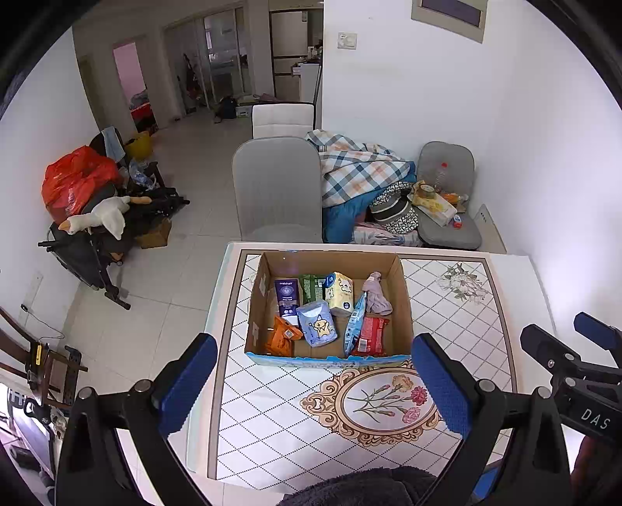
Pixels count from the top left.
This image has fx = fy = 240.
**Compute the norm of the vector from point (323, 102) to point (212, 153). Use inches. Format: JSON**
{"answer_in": 77.5}

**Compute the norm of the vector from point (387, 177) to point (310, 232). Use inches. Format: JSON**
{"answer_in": 18.4}

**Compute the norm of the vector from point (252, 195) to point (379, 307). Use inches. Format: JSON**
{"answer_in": 29.2}

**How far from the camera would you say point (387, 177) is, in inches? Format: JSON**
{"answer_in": 42.3}

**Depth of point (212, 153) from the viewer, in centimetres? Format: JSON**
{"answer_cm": 245.5}

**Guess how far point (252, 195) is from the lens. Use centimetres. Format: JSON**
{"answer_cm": 99.8}

